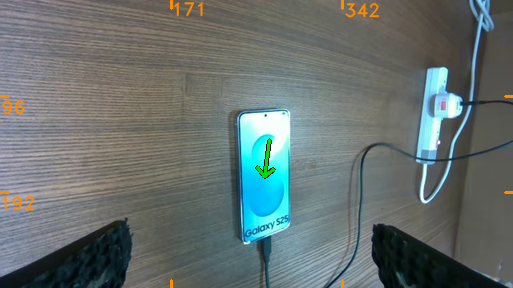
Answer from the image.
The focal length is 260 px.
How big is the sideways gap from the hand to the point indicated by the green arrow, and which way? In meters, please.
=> 0.009 right
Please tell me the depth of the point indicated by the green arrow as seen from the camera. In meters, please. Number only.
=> 0.287
